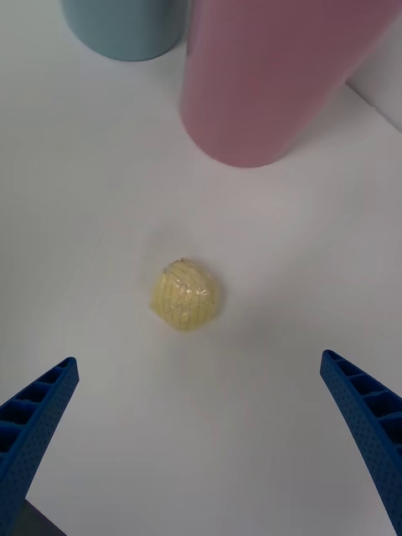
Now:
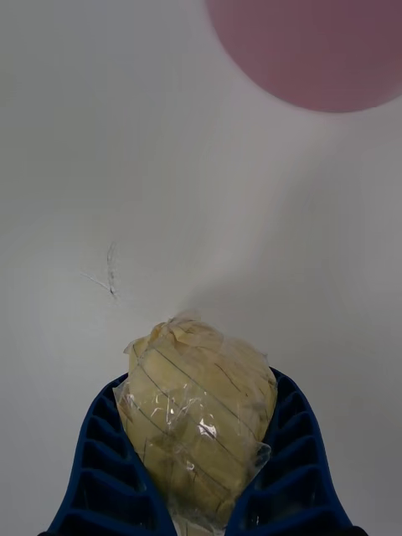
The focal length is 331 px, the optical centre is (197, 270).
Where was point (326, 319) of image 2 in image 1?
[242, 266]
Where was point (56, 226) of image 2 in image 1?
[106, 214]
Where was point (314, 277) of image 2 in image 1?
[235, 245]
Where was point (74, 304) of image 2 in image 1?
[114, 253]
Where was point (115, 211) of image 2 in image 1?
[137, 208]
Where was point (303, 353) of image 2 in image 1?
[231, 282]
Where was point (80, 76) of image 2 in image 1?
[122, 146]
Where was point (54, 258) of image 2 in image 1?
[105, 230]
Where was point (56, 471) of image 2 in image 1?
[99, 340]
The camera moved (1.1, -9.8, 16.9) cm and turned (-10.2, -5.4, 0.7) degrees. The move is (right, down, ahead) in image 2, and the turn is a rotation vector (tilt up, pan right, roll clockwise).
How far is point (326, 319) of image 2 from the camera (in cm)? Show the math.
Same point in image 1: (242, 266)
Lens distortion: small
Without the rotation = (242, 266) rotated by (10.2, 5.4, -0.7) degrees = (275, 205)
Parallax in y = 205 - 319 = -114 px
Pixels from centre = 205 - 270 = -65 px
Depth = (focal length · move down - pixels from centre · move ahead) / parallax = (331 · (-9.8) - (-65) · 16.9) / (-114) = (-3243.8 - (-1098.5)) / (-114) = -2145.3 / (-114) = 18.8 cm
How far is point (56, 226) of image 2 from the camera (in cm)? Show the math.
Same point in image 1: (106, 214)
Lens distortion: small
Without the rotation = (106, 214) rotated by (10.2, 5.4, -0.7) degrees = (134, 154)
Parallax in x = 134 - 56 = 78 px
Pixels from centre = 134 - 197 = -63 px
Depth = (focal length · move right - pixels from centre · move ahead) / parallax = (331 · 1.1 - (-63) · 16.9) / 78 = (364.1 - (-1064.7)) / 78 = 1428.8 / 78 = 18.3 cm
